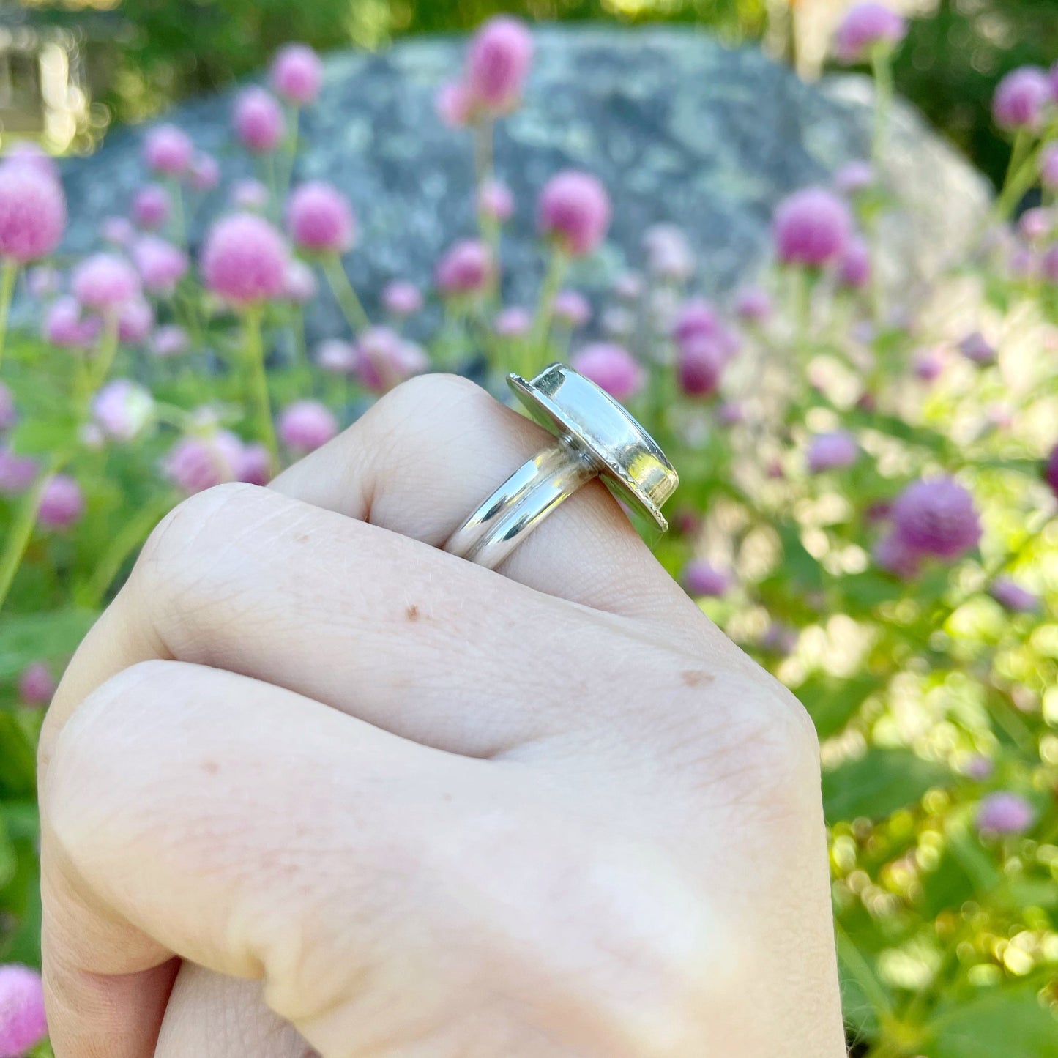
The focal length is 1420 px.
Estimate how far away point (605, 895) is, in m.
0.163
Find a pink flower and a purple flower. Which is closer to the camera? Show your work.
Pink flower: pixel (498, 62), depth ≈ 35.1 cm
Purple flower: pixel (244, 261), depth ≈ 29.7 cm
Depths: 29.7 < 35.1
Closer: purple flower
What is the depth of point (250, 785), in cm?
16.5
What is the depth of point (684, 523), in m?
0.359
